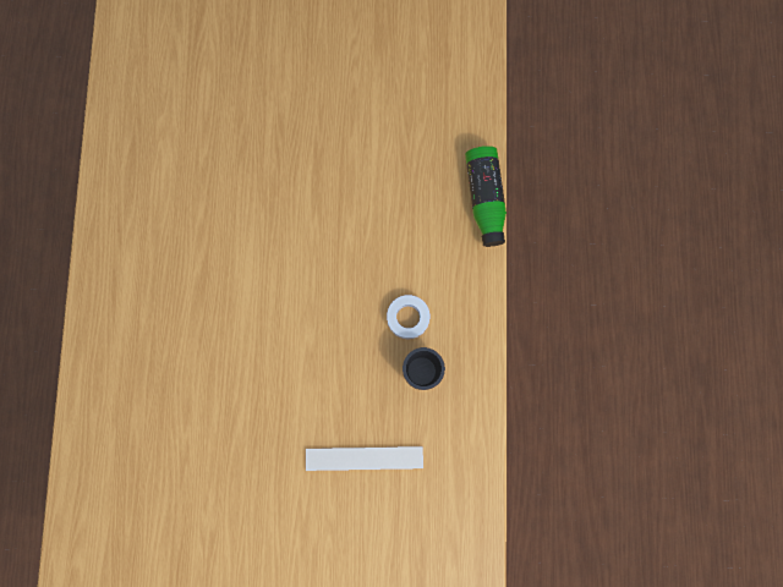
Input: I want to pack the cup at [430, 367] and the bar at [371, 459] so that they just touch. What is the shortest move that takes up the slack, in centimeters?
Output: ~7.4 centimetres.
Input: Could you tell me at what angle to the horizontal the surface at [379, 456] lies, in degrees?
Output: ~0 deg.
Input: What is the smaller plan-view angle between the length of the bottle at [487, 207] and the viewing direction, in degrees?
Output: ~9 deg.
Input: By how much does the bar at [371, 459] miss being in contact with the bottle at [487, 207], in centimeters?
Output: ~27.7 centimetres.
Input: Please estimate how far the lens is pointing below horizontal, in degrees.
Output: ~80 deg.
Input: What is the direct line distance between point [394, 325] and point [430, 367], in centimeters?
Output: ~7.3 centimetres.
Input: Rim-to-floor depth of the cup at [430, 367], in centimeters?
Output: ~5.4 centimetres.
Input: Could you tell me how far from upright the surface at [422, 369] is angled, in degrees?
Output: ~90 deg.
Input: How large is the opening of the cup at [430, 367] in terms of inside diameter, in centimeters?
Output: ~4.5 centimetres.
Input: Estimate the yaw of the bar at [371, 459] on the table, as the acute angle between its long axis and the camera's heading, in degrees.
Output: ~86 deg.
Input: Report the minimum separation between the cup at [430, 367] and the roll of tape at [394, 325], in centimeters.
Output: ~2.0 centimetres.
